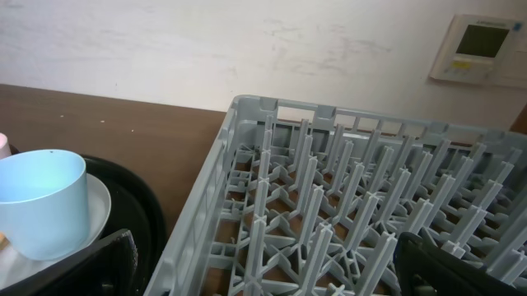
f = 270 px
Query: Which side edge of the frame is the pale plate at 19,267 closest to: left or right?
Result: left
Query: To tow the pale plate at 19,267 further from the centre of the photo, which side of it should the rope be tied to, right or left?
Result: left
